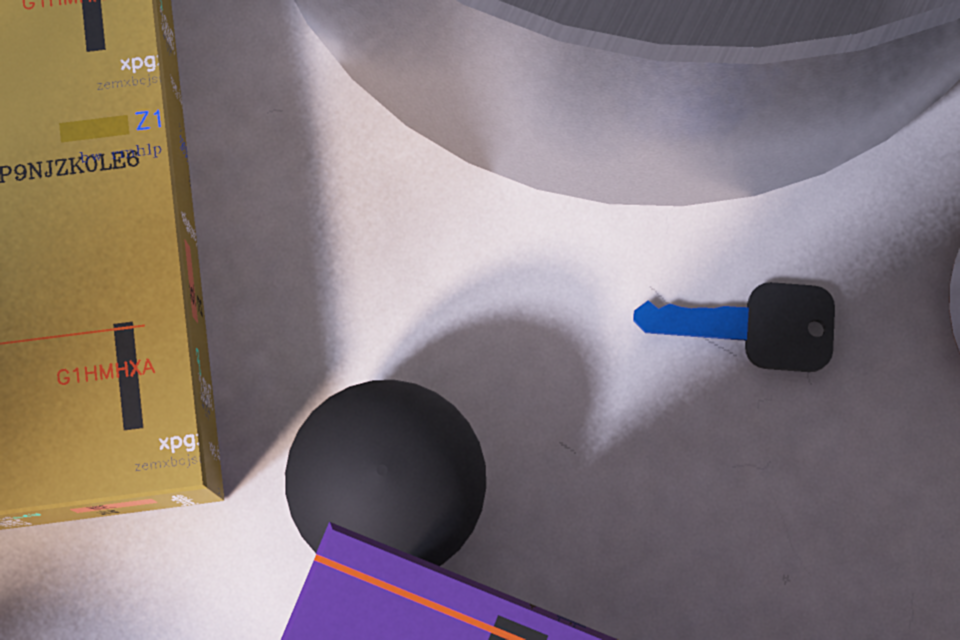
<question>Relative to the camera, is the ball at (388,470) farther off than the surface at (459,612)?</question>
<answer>Yes</answer>
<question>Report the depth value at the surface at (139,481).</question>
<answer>Roughly 0.400 m.</answer>
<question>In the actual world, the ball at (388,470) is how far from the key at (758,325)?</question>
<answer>The distance is about 0.098 m.</answer>
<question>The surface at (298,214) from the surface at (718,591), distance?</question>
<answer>Roughly 0.127 m.</answer>
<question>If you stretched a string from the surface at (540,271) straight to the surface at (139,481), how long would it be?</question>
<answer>It's about 0.104 m.</answer>
